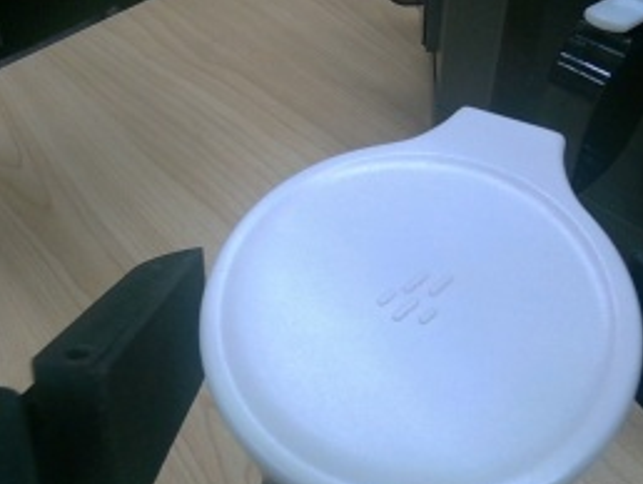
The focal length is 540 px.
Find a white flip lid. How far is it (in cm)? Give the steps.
Location: (422, 328)
Edge pixels: (239, 438), (617, 252)
Span in the image = √((617 - 239)² + (438 - 252)²) = 421 px
Physical span ≈ 6.2 cm
Distance from the camera = focal length · physical span / span in the image = 540 · 6.2 / 421 = 8.0 cm
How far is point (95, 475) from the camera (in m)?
0.066
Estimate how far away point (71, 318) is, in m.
0.253
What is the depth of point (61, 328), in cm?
24.9
